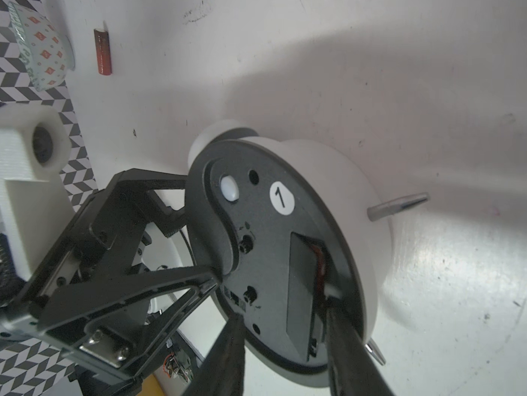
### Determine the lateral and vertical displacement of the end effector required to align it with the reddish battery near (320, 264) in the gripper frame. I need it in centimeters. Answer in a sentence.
The alignment correction needed for the reddish battery near (320, 264) in the gripper's frame is 1.9cm right and 2.1cm up.

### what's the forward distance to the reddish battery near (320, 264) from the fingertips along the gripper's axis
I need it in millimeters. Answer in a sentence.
The remaining forward travel before the fingers are even with the reddish battery near (320, 264) is 8mm.

